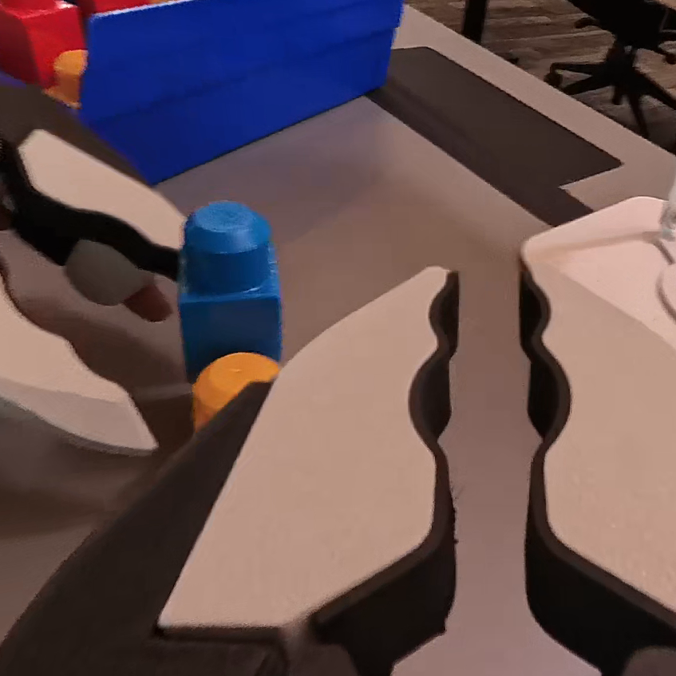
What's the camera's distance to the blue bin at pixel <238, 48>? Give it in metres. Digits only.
0.39
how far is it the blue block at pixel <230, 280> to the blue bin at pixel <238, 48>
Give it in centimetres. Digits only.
23
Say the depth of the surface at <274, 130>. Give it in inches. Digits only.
18
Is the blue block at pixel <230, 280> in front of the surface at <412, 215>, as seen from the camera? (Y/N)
Y
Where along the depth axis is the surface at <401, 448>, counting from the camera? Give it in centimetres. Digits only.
8
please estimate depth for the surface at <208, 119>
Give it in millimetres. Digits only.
407
